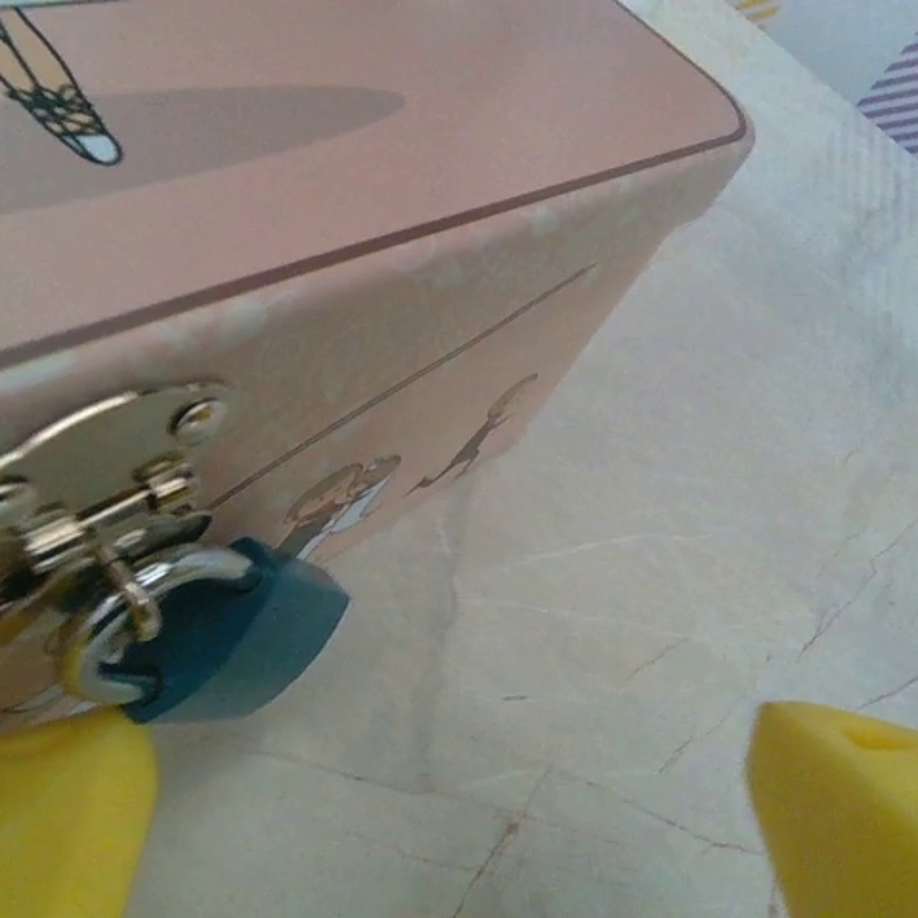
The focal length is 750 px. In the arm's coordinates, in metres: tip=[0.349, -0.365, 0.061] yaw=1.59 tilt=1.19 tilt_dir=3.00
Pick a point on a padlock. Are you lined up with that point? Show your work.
Padlock: pixel (236, 641)
Going straight down, the gripper lands at: (358, 826)
Error right in the picture ≈ -0.028 m
Error up in the picture ≈ 0.008 m
Picture right, in the arm's axes = (cos(yaw), sin(yaw)) = (cos(1.59), sin(1.59)) = (-0.019, 1.000)
Picture up, in the arm's axes = (-sin(yaw), cos(yaw)) = (-1.000, -0.019)
Move = error right × picture right + error up × picture up = -0.028 × (-0.019, 1.000) + 0.008 × (-1.000, -0.019) = (-0.007, -0.028) m
Target = tip + move = (0.349, -0.365) + (-0.007, -0.028) = (0.342, -0.393) m
Distance to move = √((-0.007)² + (-0.028)²) = 0.029 m
Lined up (within 0.02 m)? 0.029 ≥ 0.02, so no
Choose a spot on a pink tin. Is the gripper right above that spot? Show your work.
Pink tin: pixel (322, 211)
Going straight down, the gripper lands at: (358, 826)
Error right in the picture ≈ -0.031 m
Error up in the picture ≈ 0.029 m
Picture right, in the arm's axes = (cos(yaw), sin(yaw)) = (cos(1.59), sin(1.59)) = (-0.019, 1.000)
Picture up, in the arm's axes = (-sin(yaw), cos(yaw)) = (-1.000, -0.019)
Move = error right × picture right + error up × picture up = -0.031 × (-0.019, 1.000) + 0.029 × (-1.000, -0.019) = (-0.028, -0.032) m
Target = tip + move = (0.349, -0.365) + (-0.028, -0.032) = (0.321, -0.397) m
Distance to move = √((-0.028)² + (-0.032)²) = 0.043 m
Lined up (within 0.02 m)? 0.043 ≥ 0.02, so no
